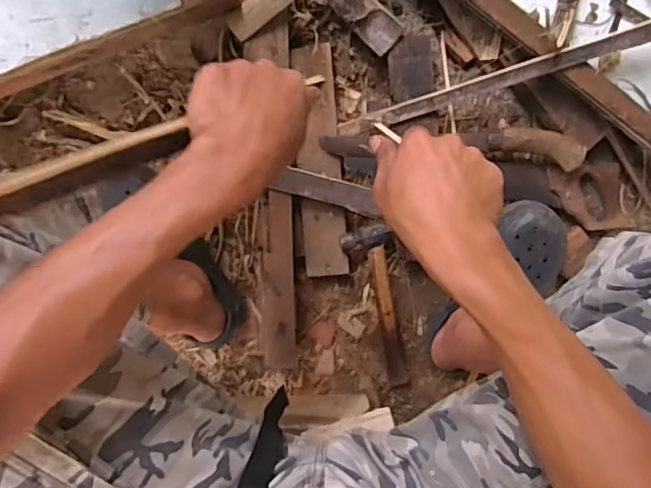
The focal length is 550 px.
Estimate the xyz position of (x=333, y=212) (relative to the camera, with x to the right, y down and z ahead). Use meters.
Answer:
(0.011, -0.044, 0.779)

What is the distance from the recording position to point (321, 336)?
2.720 ft

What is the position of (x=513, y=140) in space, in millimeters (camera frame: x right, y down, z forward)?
(258, -141, 745)

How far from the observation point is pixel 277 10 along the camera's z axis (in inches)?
28.77

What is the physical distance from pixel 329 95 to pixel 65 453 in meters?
0.558

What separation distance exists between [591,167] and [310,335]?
0.487 m

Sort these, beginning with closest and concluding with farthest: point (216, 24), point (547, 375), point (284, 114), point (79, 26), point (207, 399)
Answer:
point (547, 375)
point (284, 114)
point (207, 399)
point (79, 26)
point (216, 24)

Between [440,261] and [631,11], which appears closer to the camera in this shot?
[440,261]

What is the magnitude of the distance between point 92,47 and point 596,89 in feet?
2.137

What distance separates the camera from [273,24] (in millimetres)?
749

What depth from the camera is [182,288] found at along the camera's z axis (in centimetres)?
67.7

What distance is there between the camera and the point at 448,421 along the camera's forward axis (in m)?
0.479

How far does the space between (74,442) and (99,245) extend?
0.493ft

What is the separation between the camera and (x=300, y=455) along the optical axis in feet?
1.675

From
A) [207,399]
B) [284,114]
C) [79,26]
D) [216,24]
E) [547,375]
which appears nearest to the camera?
[547,375]

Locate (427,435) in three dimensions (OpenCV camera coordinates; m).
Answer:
(0.093, 0.175, 0.502)

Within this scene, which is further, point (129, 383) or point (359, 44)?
point (359, 44)

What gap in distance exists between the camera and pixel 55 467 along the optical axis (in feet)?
1.277

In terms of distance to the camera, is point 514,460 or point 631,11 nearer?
point 514,460

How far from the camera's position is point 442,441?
483 mm

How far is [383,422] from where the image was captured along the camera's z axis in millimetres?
582

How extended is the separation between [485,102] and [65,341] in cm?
66.8

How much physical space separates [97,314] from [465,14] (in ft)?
2.100
